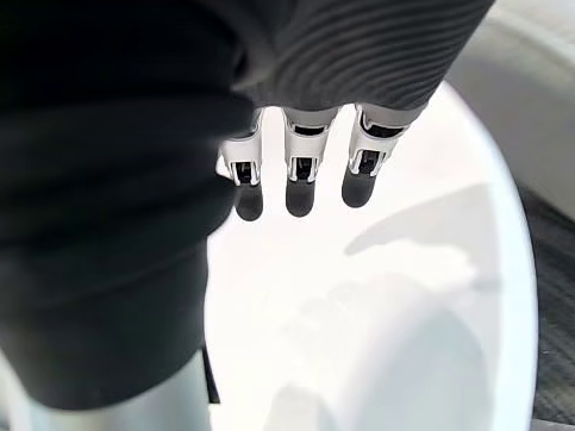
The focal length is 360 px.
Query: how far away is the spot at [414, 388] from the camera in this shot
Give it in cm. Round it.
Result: Approximately 16 cm
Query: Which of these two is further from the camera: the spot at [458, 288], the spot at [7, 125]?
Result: The spot at [458, 288]
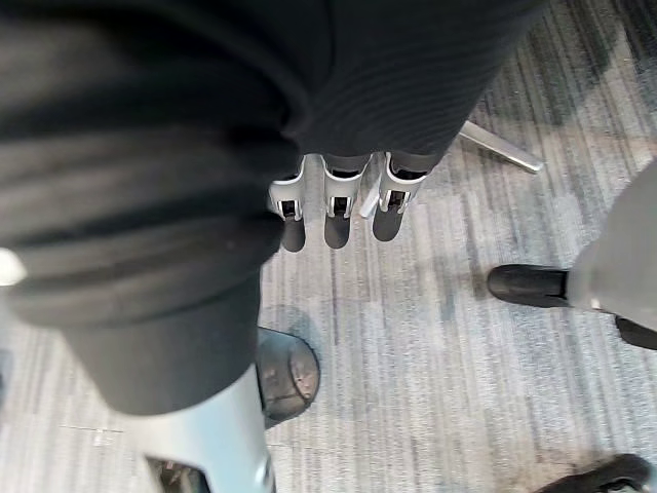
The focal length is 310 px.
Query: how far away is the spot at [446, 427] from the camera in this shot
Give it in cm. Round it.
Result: Approximately 53 cm
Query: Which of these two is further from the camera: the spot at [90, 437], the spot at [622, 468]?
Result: The spot at [90, 437]
